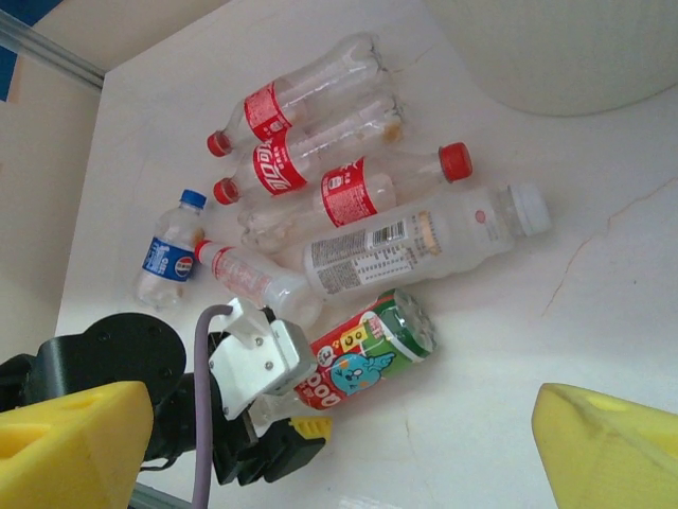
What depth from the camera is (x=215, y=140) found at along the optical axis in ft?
1.687

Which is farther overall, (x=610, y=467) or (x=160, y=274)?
(x=160, y=274)

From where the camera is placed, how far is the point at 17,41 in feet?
2.477

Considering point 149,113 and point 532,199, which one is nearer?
point 532,199

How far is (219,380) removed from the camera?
303 millimetres

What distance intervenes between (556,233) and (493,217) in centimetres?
6.6

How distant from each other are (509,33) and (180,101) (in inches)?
21.99

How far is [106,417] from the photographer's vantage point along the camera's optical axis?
0.257 feet

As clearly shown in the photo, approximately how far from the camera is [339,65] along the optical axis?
41.8 centimetres

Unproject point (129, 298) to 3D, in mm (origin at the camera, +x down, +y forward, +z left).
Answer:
(66, 623, 311)

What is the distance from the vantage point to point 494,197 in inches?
11.80

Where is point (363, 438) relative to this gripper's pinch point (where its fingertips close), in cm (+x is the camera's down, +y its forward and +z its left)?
(13.2, 27.9, -2.3)

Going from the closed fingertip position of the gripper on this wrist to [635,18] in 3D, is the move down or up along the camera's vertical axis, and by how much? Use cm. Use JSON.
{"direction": "up", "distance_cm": 15.7}

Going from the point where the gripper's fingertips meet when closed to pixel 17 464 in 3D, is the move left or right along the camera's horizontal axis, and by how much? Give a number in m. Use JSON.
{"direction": "left", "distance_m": 0.048}

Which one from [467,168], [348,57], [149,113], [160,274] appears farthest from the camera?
[149,113]

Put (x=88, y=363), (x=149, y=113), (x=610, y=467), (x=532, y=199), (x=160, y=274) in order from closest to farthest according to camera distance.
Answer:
(x=610, y=467) < (x=88, y=363) < (x=532, y=199) < (x=160, y=274) < (x=149, y=113)

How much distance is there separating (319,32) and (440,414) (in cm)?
45.8

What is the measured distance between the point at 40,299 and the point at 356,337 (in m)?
0.713

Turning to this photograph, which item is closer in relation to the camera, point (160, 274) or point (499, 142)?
point (499, 142)

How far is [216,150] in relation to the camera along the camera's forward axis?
520 mm

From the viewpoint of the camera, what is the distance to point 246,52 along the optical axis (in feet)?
1.947

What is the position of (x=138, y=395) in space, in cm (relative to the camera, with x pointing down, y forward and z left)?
(3.1, 9.1, 4.4)

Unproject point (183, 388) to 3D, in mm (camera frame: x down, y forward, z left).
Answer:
(94, 292, 108)

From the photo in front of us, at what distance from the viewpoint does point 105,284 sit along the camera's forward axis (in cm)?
66.9

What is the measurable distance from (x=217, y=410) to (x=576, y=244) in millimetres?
295

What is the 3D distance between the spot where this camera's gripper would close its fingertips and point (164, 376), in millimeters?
168

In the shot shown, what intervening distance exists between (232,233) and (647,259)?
0.424m
